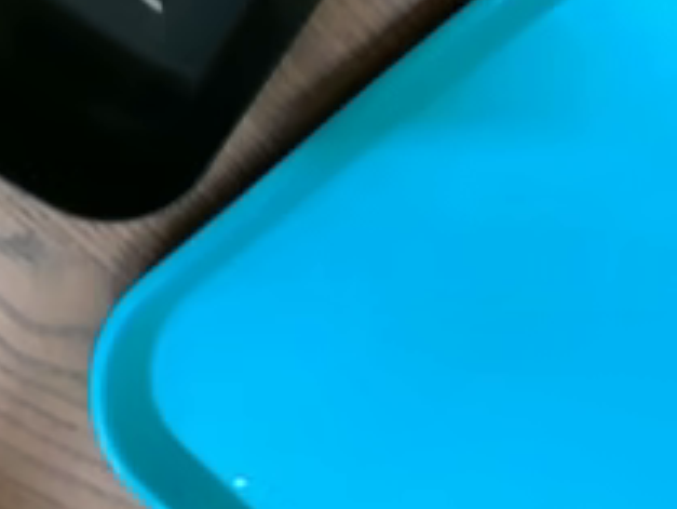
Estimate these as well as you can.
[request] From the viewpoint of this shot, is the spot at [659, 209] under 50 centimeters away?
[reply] yep
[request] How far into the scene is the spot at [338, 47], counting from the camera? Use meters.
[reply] approximately 0.258 meters
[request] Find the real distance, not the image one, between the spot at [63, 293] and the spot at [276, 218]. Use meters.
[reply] approximately 0.063 meters
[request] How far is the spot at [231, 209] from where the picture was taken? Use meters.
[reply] approximately 0.256 meters
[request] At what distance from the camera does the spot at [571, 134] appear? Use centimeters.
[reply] approximately 26.5 centimeters
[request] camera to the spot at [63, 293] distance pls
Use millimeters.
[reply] approximately 284 millimeters
